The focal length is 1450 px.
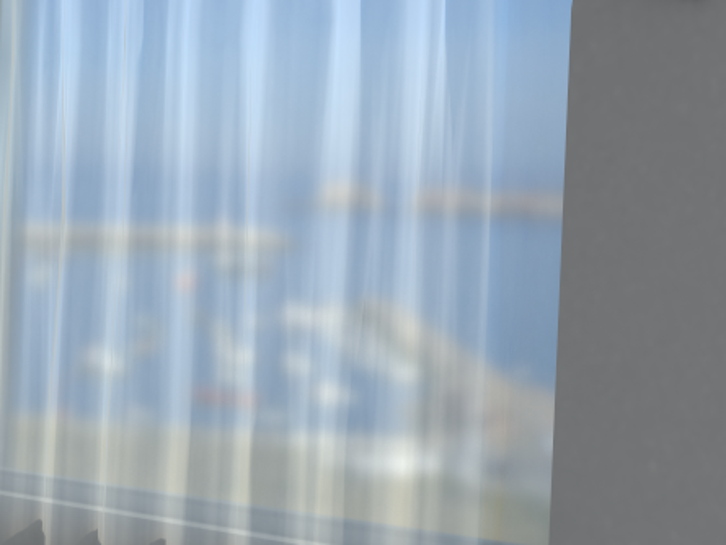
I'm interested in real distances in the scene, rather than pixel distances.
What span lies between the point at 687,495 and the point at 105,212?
8.09ft

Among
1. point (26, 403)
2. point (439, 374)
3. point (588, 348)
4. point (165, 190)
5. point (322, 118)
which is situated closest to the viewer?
point (588, 348)

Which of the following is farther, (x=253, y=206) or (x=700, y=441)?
(x=253, y=206)

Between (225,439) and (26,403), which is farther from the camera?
(26,403)

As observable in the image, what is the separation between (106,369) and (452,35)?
180cm

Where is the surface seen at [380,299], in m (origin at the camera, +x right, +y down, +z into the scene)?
(0.05, 0.08, 4.23)

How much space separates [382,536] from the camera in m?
4.20

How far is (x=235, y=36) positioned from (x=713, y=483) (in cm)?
221

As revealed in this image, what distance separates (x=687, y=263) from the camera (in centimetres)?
346

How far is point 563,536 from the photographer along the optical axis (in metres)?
3.66

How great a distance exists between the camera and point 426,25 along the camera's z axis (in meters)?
4.12

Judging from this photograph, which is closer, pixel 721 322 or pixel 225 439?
pixel 721 322

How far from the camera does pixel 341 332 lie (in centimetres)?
425

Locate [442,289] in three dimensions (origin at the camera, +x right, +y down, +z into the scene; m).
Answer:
(0.22, 0.05, 4.04)

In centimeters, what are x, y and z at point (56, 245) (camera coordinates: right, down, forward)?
(-108, -9, 525)

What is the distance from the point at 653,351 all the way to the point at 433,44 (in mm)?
1142

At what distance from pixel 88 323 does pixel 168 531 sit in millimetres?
799

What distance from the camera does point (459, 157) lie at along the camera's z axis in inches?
159

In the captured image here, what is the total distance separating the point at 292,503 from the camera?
4427mm

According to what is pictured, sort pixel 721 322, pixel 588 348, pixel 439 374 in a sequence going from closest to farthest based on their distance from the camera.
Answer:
1. pixel 721 322
2. pixel 588 348
3. pixel 439 374

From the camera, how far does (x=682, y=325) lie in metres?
3.46

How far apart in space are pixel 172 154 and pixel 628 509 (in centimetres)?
210

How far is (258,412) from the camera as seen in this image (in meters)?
4.45
